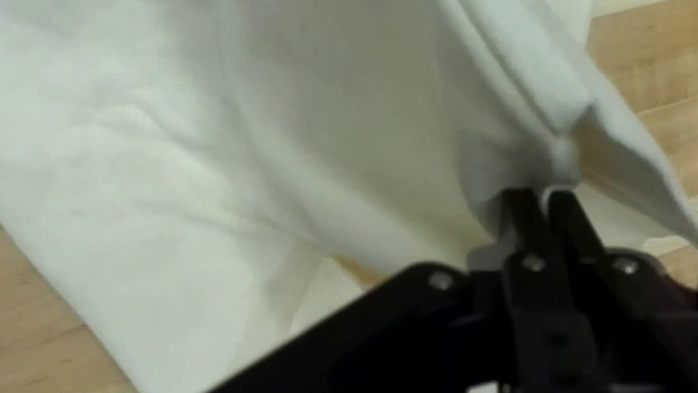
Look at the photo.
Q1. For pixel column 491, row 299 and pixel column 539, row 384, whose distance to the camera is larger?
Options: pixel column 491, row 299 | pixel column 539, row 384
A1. pixel column 491, row 299

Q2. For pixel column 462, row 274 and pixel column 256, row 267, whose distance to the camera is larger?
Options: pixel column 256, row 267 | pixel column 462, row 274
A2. pixel column 256, row 267

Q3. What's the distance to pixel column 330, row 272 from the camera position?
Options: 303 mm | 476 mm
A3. 303 mm

